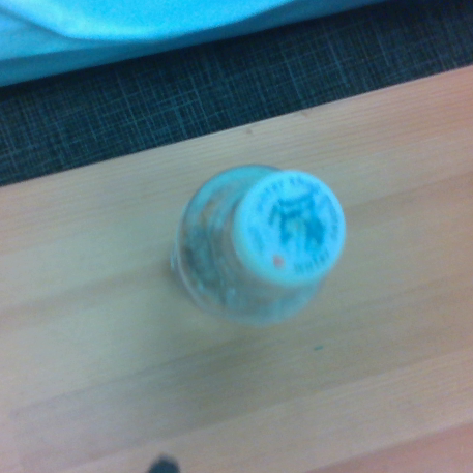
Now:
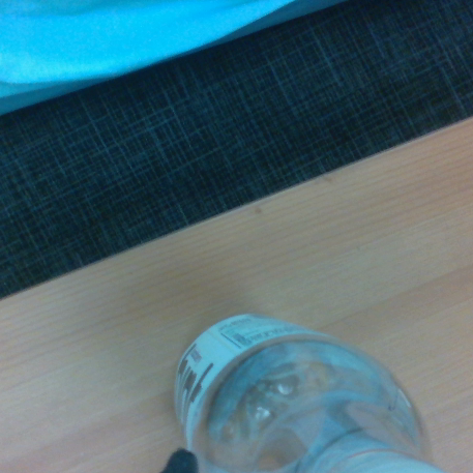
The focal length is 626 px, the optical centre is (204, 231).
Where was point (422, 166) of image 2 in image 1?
[375, 114]
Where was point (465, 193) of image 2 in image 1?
[406, 138]
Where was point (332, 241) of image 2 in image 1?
[301, 163]
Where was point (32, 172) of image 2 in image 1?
[68, 134]
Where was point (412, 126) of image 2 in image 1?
hidden
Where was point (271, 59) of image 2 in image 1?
[289, 57]
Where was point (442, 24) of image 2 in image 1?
[445, 41]
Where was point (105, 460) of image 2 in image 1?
[114, 300]
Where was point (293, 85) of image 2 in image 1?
[306, 82]
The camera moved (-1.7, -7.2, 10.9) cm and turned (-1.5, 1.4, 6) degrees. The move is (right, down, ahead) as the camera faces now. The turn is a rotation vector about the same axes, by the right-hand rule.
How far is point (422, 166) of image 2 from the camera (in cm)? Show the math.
Same point in image 1: (375, 114)
Lens distortion: small
Corrected for the turn = (375, 114) rotated by (1.5, -1.4, -6) degrees = (346, 81)
Disparity in y = 81 - 166 = -85 px
Pixels from centre = 81 - 231 = -150 px
Depth = (focal length · move down - pixels from centre · move ahead) / disparity = (626 · (-7.2) - (-150) · 10.9) / (-85) = (-4507.2 - (-1635)) / (-85) = -2872.2 / (-85) = 33.8 cm
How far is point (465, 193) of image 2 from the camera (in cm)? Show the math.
Same point in image 1: (406, 138)
Lens distortion: small
Corrected for the turn = (406, 138) rotated by (1.5, -1.4, -6) degrees = (379, 102)
Disparity in y = 102 - 193 = -91 px
Pixels from centre = 102 - 231 = -129 px
Depth = (focal length · move down - pixels from centre · move ahead) / disparity = (626 · (-7.2) - (-129) · 10.9) / (-91) = (-4507.2 - (-1406.1)) / (-91) = -3101.1 / (-91) = 34.1 cm
